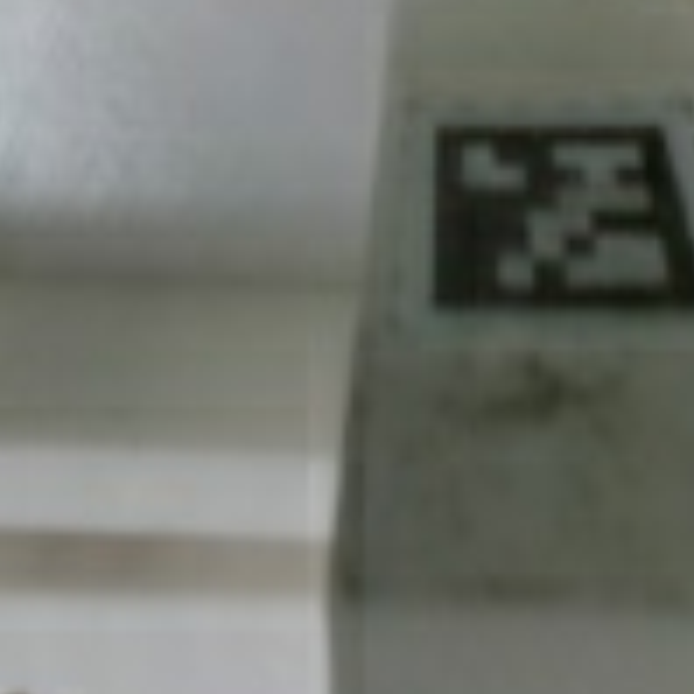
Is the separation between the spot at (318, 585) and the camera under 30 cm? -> yes
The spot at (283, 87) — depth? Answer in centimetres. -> It's roughly 15.0 cm from the lens.
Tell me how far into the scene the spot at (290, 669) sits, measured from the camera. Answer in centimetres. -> Estimated at 14.5 cm.
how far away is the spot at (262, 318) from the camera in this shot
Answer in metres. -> Looks like 0.154 m.
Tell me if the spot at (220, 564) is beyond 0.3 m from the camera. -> no
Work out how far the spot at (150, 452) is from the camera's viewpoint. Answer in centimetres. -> I'd estimate 14.0 cm.
